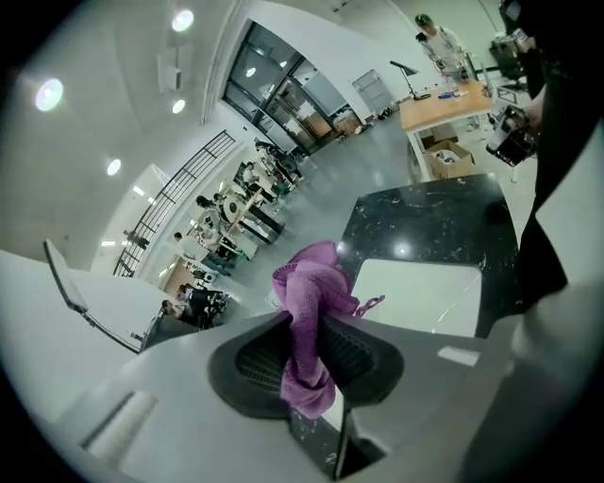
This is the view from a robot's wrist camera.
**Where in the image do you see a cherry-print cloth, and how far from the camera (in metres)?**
Not visible

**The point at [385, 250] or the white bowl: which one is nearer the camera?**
Not visible

**Give the pixel coordinates of a purple cloth.**
[310, 308]

